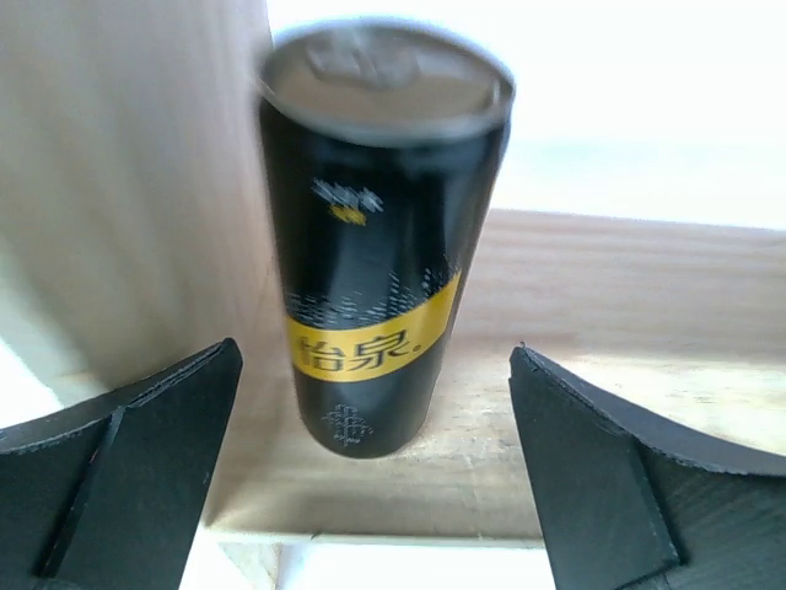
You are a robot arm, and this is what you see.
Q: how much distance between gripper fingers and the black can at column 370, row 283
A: 4.0 cm
